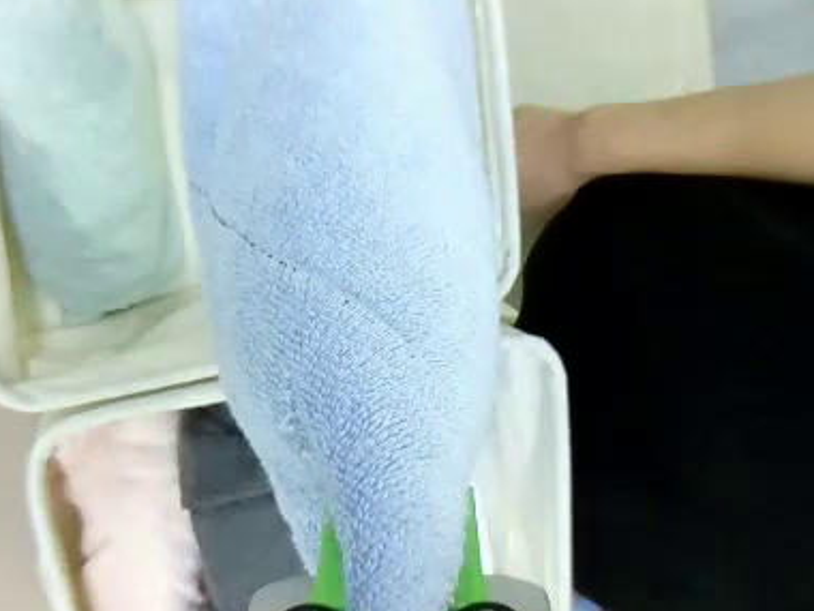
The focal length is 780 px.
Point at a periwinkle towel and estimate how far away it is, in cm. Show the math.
Pixel: (333, 140)
Opposite edges: (214, 327), (496, 298)
Apparent size = √((496 - 214)² + (327 - 298)²) = 283 px
Physical size ≈ 5.5 cm
Depth = focal length × physical size / apparent size = 780 × 5.5 / 283 = 15.2 cm
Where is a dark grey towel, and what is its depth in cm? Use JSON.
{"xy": [238, 526], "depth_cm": 36.0}
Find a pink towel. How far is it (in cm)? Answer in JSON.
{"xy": [142, 564], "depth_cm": 39.5}
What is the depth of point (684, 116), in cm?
48.6
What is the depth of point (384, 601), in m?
0.11
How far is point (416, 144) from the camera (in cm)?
14.6
